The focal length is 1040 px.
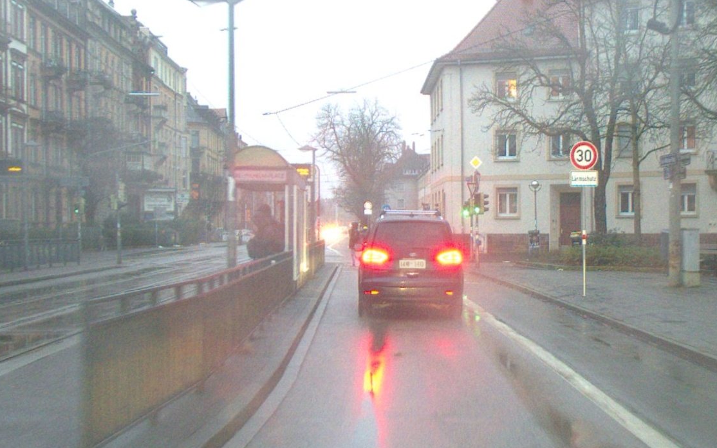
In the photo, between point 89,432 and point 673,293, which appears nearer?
point 89,432

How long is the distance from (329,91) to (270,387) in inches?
1939

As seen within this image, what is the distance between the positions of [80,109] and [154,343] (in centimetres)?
6749

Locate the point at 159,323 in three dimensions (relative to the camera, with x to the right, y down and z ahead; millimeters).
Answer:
(-1407, 677, 7624)

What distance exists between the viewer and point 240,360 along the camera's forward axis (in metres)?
11.1

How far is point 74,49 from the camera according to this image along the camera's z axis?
81261 mm

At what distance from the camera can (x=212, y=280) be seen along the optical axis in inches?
380

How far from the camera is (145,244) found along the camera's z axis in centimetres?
7926

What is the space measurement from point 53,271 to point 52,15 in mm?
45378

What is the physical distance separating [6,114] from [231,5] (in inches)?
2141

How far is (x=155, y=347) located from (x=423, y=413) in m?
2.45

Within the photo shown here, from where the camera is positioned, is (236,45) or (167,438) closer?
(167,438)

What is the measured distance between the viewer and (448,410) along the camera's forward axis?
8840mm

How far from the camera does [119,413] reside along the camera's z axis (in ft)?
21.9

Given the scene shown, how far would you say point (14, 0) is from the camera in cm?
6672

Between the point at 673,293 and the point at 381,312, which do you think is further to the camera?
the point at 673,293

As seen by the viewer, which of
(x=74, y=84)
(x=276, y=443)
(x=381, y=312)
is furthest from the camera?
(x=74, y=84)

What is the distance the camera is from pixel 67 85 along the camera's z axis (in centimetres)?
7913

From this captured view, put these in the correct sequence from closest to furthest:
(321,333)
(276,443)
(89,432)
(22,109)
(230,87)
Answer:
(89,432) → (276,443) → (230,87) → (321,333) → (22,109)

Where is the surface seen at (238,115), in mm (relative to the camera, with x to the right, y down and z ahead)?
(-1388, -1206, 12359)

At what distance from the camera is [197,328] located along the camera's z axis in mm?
8750

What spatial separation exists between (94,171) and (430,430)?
6741cm

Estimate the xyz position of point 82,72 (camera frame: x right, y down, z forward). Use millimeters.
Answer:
(-20331, -10699, 79705)
